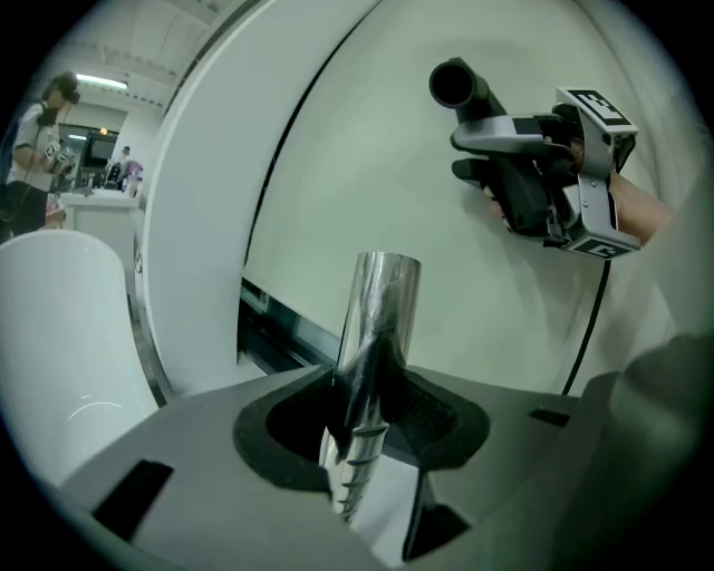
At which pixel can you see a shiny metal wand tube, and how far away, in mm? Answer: <378, 323>, 81 millimeters
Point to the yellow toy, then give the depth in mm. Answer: I'd need a view that shows the yellow toy, and this one doesn't.
